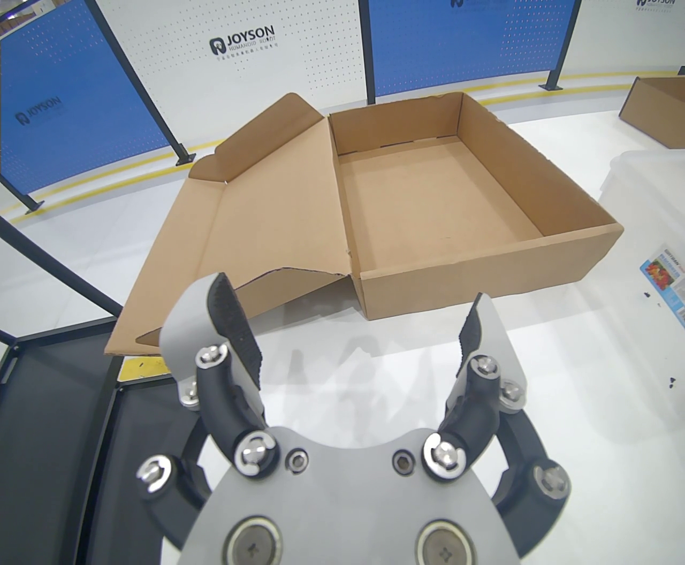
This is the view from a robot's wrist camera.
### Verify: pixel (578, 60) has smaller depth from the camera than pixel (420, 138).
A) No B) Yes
A) No

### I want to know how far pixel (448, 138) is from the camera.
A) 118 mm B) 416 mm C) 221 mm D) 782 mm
B) 416 mm

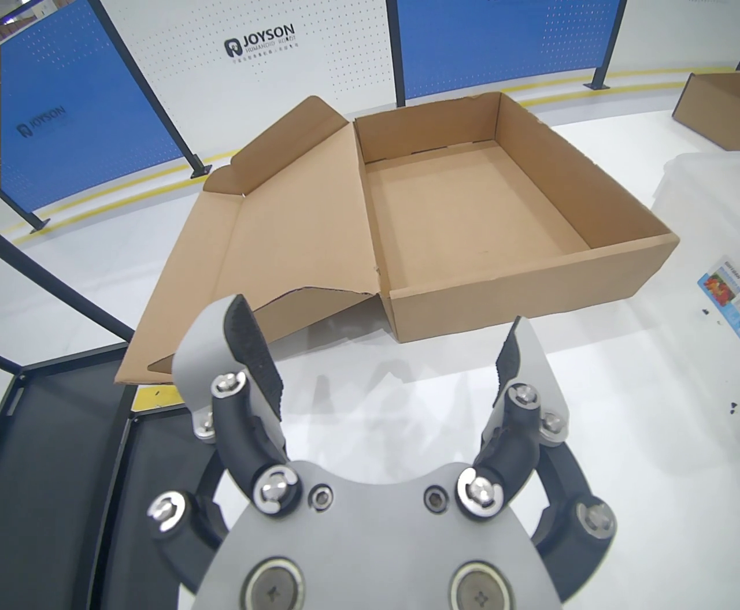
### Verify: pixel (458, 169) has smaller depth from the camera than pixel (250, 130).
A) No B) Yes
B) Yes

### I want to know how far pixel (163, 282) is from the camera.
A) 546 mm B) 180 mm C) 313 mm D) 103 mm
C) 313 mm

